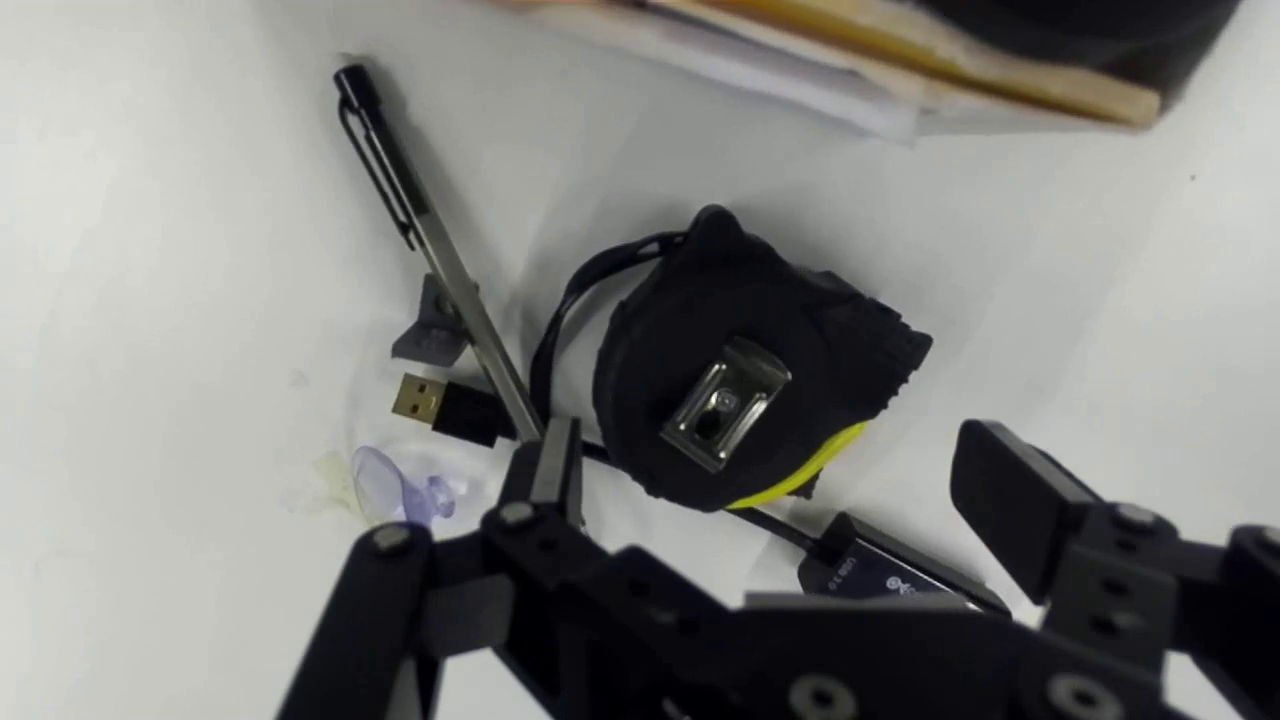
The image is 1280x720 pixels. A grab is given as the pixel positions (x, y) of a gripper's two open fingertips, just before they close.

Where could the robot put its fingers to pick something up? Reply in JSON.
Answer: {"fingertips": [[604, 472], [693, 170]]}

